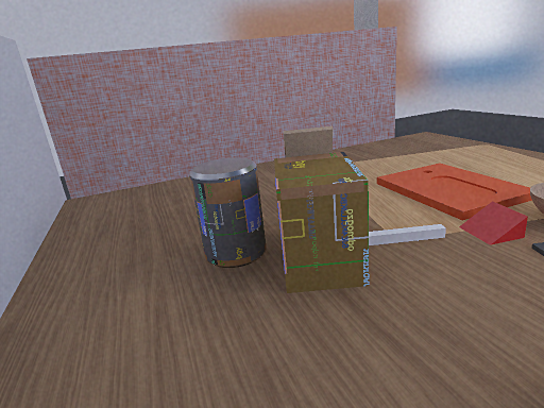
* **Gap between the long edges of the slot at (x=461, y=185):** 3.8 cm
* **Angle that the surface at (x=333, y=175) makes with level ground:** 0 deg
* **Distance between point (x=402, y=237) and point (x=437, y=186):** 17.0 cm
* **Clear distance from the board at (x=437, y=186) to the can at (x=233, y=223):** 24.1 cm
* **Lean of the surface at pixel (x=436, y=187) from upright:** 86 deg
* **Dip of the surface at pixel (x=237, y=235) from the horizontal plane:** 90 deg
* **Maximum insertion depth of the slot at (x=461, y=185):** 0.3 cm
